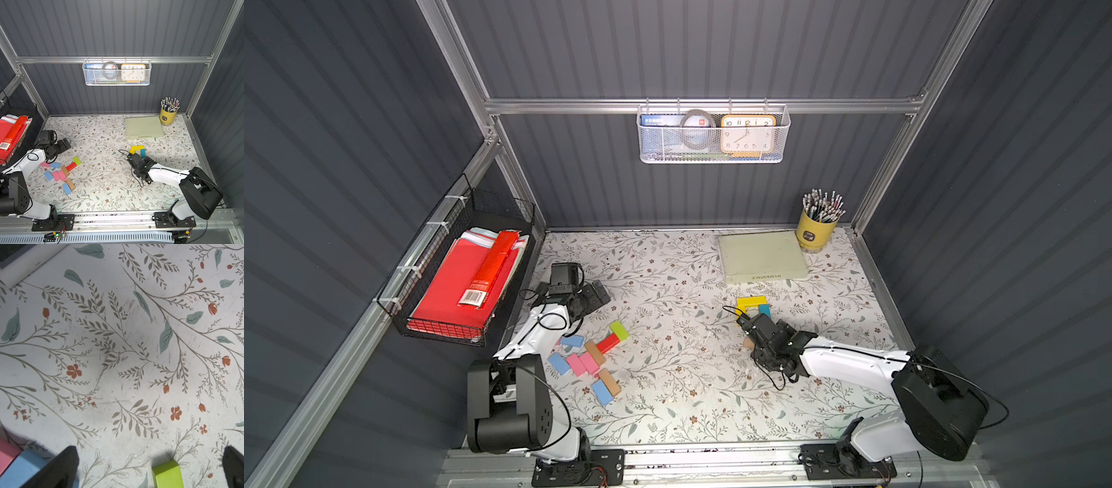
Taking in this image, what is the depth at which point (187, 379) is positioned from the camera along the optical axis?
0.619 feet

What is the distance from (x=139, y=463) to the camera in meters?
0.173

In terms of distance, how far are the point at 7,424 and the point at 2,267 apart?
0.440ft

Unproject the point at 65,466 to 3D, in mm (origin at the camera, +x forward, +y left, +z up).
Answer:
(89, 29, -51)

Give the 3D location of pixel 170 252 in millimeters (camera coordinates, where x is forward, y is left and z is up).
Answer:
(203, -68, 147)

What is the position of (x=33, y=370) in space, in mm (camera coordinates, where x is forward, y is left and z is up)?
(171, 85, -5)

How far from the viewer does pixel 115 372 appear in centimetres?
18.0

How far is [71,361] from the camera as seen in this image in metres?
0.176

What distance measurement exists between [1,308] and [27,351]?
0.046 m

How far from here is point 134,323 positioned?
0.616 feet

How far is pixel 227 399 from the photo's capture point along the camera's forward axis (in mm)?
193

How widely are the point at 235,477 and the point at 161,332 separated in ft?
0.504

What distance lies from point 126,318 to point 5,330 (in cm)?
12.0

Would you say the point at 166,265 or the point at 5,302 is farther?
the point at 166,265

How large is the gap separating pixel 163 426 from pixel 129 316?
132 millimetres

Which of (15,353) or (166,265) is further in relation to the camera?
(166,265)

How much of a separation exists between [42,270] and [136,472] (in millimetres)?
231

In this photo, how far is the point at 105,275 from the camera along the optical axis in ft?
0.620

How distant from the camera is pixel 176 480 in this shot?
0.529 feet

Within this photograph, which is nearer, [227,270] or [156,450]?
[156,450]

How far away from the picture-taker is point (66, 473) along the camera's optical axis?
0.090 metres
